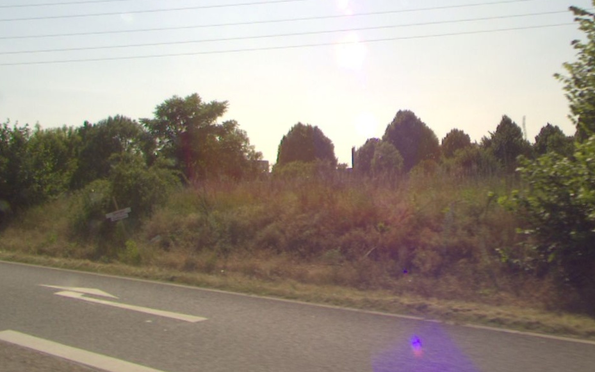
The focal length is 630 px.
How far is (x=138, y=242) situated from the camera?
687 inches

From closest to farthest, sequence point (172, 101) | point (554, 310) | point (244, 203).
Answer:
point (554, 310) → point (244, 203) → point (172, 101)

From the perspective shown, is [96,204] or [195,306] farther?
[96,204]

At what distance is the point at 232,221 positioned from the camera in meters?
15.7

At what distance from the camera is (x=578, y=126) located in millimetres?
9477

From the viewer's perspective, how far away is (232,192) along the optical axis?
2008cm

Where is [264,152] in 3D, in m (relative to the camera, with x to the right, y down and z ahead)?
(-3.43, -3.38, 69.09)

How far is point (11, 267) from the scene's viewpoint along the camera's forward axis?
13685mm

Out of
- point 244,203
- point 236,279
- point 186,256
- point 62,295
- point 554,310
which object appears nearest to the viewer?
point 554,310

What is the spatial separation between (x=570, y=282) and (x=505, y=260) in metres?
1.15

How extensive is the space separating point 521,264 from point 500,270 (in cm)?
34

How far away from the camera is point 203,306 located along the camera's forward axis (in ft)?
28.7

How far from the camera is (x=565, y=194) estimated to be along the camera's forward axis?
874cm

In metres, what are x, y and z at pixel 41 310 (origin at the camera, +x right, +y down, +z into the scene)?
(-3.33, 1.57, 8.84)

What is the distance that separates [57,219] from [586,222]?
17.7 m

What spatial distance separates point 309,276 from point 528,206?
4452mm

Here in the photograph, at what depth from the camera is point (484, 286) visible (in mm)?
9771

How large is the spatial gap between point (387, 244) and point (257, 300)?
378 cm

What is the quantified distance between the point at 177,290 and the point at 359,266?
3238 millimetres

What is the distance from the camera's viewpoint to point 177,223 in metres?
17.4

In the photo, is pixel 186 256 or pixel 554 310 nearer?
pixel 554 310

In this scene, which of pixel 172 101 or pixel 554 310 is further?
pixel 172 101

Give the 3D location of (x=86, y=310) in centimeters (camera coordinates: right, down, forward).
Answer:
(-271, 156, 866)
